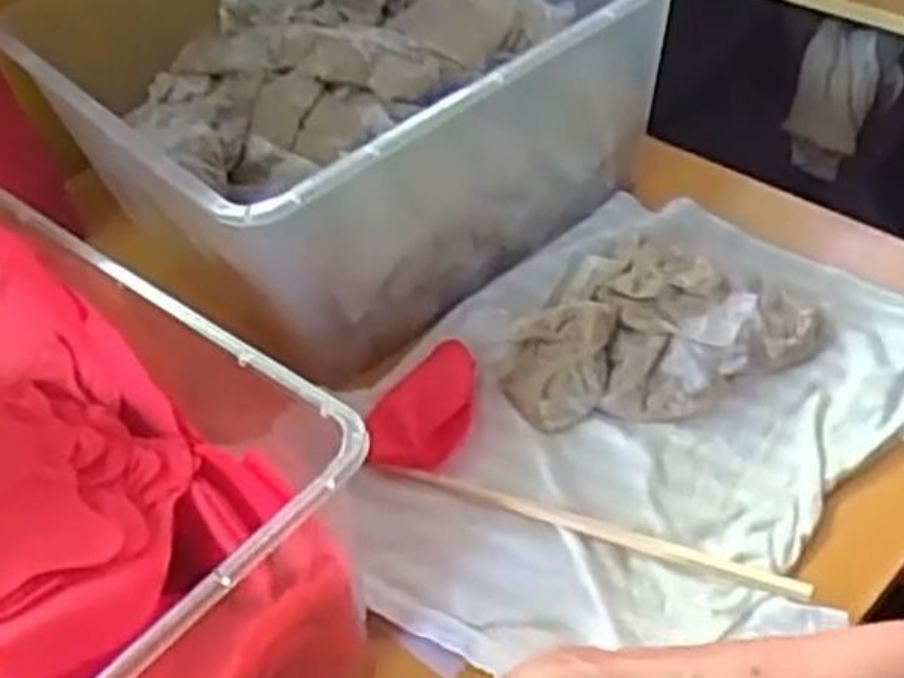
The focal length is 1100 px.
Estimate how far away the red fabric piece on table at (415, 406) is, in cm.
55.3
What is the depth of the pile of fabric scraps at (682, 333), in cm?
56.4
